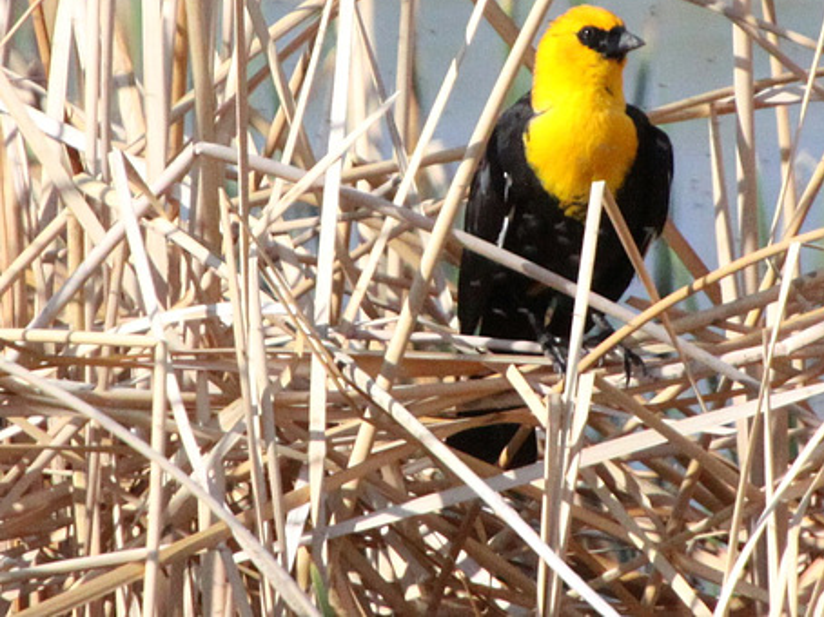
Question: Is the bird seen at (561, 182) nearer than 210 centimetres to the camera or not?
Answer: Yes

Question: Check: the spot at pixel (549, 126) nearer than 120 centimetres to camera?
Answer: Yes

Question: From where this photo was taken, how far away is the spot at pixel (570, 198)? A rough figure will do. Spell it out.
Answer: Eighty-nine centimetres

